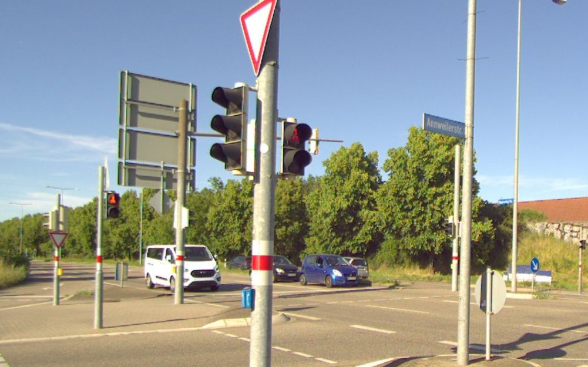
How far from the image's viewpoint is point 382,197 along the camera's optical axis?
46998mm

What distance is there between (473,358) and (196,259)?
724 inches

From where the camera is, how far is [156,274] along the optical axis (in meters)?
26.1

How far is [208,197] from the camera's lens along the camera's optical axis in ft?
260

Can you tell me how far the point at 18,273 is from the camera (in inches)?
1244

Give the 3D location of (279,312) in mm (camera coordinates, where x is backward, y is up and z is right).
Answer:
(-14028, -3033, -351)

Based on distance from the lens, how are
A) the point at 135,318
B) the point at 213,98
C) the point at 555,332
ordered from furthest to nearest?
1. the point at 135,318
2. the point at 555,332
3. the point at 213,98

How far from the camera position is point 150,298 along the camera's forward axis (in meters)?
19.1

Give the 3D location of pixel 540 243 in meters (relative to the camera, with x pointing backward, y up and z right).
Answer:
(-46.51, -4.69, 20.68)

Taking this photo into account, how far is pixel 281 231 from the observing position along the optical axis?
208 ft

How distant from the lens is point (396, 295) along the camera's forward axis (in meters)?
19.8

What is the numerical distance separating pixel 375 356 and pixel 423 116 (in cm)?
346

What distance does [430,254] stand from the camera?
153ft

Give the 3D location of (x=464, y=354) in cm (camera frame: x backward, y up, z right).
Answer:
(-760, -226, 236)

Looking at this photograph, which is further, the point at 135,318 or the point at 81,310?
the point at 81,310

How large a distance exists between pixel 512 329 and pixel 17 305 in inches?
529

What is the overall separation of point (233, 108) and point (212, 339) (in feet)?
18.2

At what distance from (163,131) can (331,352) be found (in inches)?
477

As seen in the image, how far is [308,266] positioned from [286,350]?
19.6 meters

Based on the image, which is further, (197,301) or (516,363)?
(197,301)

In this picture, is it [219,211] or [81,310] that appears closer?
[81,310]

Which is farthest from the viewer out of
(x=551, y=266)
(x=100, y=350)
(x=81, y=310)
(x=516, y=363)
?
(x=551, y=266)

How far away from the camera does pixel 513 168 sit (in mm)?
22390
